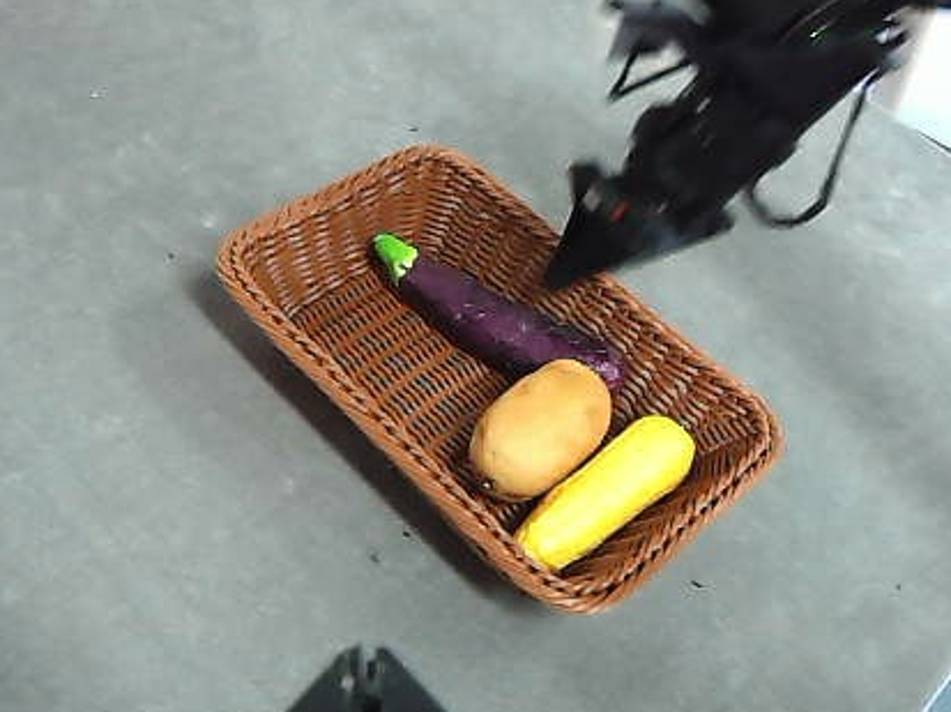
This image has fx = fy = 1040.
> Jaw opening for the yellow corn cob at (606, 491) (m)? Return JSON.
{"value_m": 0.038}
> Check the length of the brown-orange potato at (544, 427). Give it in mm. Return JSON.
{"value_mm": 88}
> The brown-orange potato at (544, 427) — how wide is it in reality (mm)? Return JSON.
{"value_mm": 57}
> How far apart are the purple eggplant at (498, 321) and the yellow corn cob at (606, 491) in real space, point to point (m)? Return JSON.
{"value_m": 0.132}
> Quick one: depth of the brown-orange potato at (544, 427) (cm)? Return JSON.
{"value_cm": 55.1}
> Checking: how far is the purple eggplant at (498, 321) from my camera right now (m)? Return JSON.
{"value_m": 0.616}
